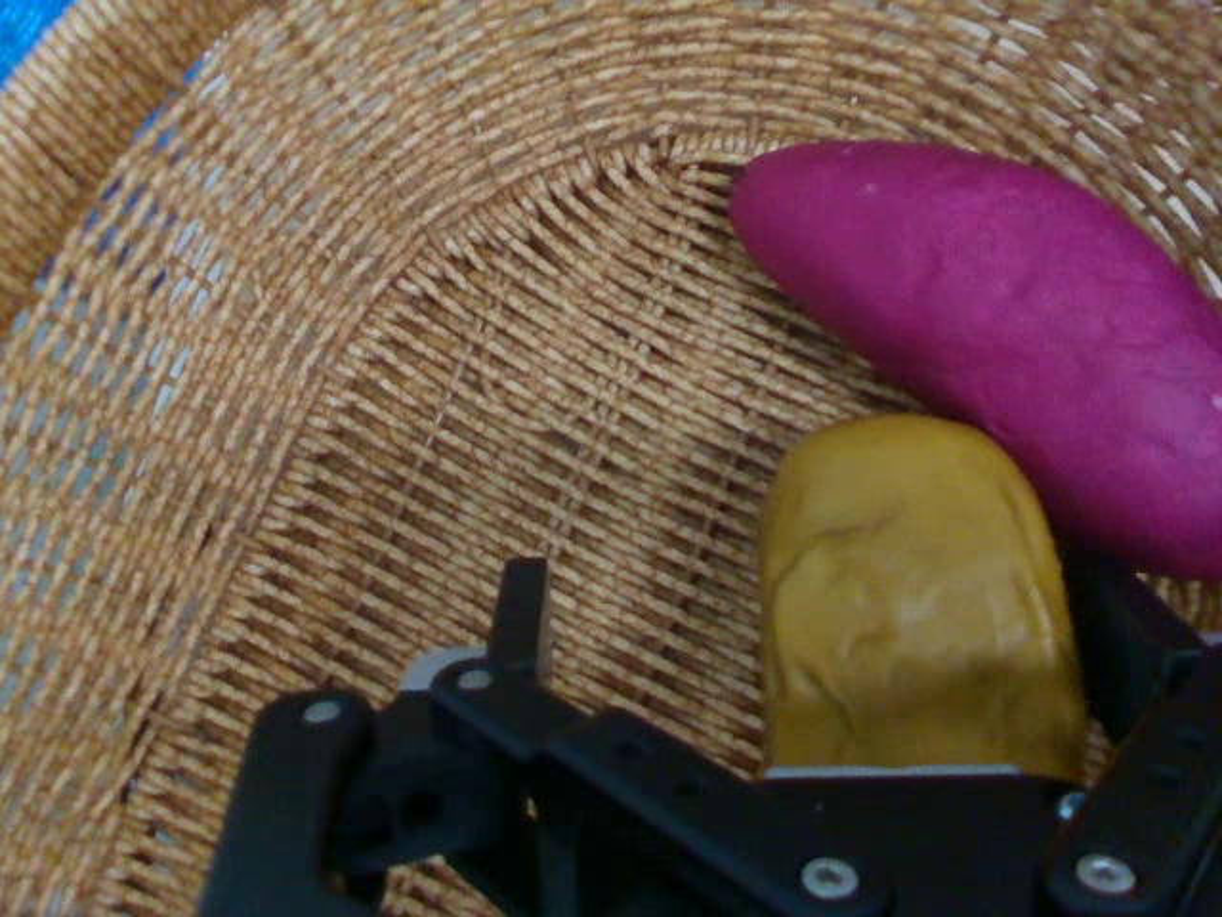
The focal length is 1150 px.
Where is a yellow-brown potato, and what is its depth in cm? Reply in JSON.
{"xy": [917, 595], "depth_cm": 17.2}
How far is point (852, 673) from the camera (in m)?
0.171
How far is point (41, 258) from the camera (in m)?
0.215
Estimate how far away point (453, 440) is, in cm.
24.6
